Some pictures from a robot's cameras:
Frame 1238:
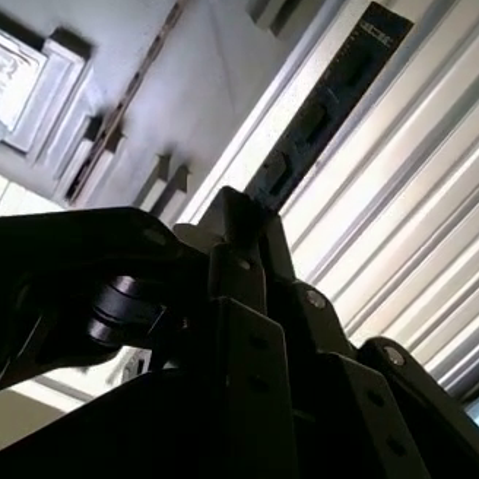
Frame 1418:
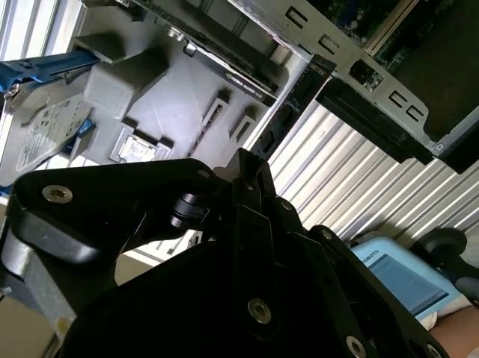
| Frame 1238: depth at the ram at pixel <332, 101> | 13.5cm. |
